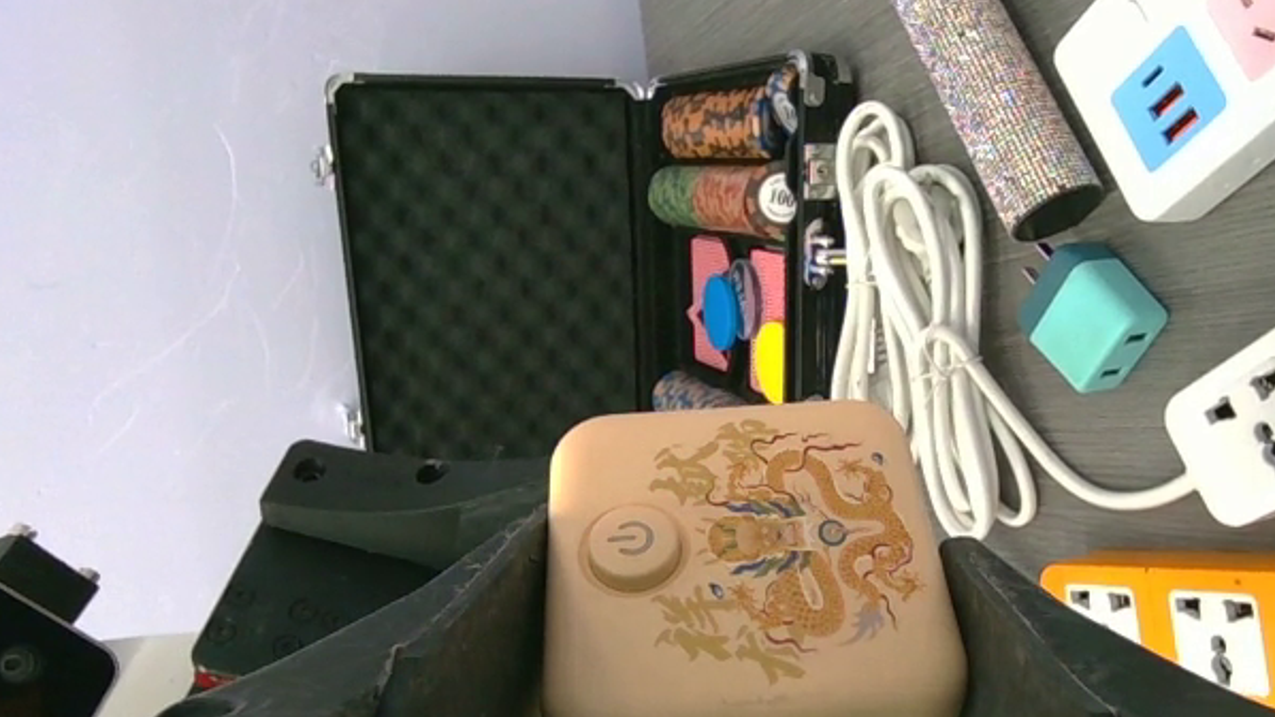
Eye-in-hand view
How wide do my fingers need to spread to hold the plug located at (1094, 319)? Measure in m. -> 0.051
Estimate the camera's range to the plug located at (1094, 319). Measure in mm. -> 341
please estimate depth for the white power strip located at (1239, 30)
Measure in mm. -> 274
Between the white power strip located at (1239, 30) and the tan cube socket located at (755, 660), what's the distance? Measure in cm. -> 26.0
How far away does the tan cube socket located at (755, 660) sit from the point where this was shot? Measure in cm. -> 11.8
